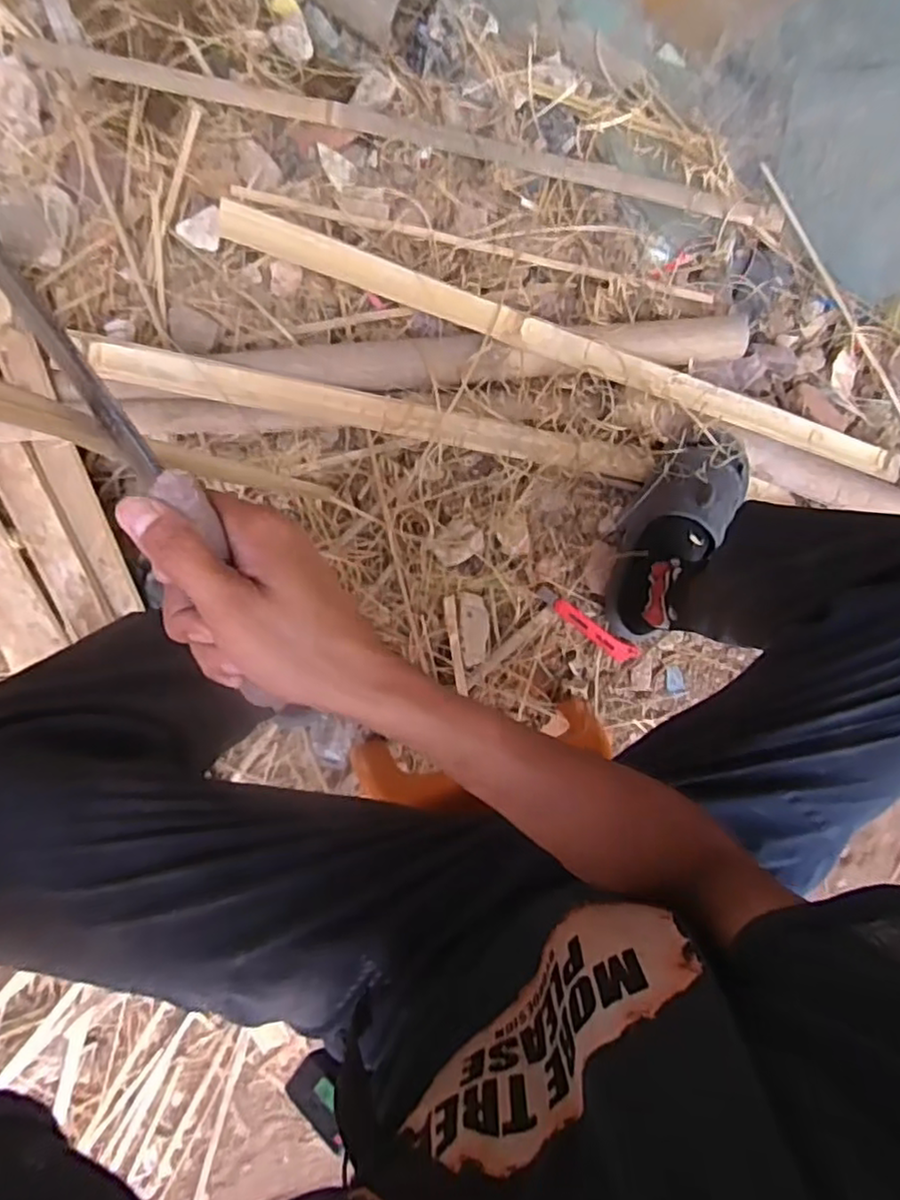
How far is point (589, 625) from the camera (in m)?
0.92
